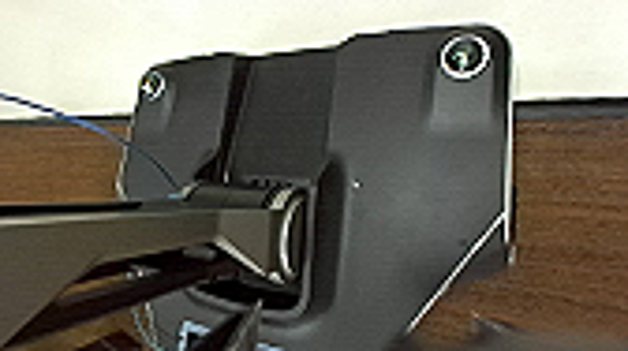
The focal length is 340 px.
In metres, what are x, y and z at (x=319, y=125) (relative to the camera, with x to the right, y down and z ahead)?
(0.010, -0.079, 0.527)

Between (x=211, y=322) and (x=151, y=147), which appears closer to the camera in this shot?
(x=211, y=322)

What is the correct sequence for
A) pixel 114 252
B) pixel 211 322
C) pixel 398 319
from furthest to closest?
pixel 211 322 > pixel 398 319 > pixel 114 252

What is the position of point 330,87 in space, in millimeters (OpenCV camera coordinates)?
(28, -140, 537)

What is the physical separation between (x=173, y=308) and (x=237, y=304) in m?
0.15

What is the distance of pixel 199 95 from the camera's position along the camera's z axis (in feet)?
1.97

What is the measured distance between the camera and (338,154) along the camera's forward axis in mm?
468

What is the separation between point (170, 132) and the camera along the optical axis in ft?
2.01

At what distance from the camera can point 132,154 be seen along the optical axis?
0.63 meters

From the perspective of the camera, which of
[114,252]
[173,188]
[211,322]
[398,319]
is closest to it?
[114,252]

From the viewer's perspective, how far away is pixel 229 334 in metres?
0.11

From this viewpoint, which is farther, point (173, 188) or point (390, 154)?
point (173, 188)

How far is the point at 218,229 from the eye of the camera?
0.33 meters

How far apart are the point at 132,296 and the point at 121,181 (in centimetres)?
43.0

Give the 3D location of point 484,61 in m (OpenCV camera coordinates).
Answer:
(0.209, -0.140, 0.412)

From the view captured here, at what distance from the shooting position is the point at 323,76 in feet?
1.81

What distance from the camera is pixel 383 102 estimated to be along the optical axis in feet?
1.50

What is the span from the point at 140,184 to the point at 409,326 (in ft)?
1.68

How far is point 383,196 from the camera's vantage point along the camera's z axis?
436 millimetres

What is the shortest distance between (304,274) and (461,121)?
10.77 inches

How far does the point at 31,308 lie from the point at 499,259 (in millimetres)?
433

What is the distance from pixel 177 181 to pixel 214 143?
9.4cm
